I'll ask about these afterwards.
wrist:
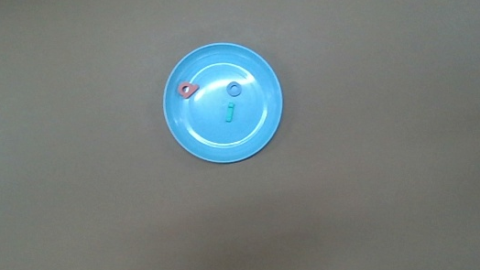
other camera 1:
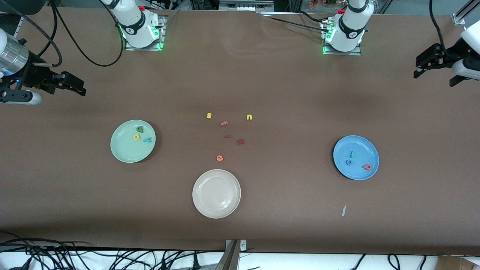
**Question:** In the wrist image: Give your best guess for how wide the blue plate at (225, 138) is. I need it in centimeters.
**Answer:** 19.9 centimeters

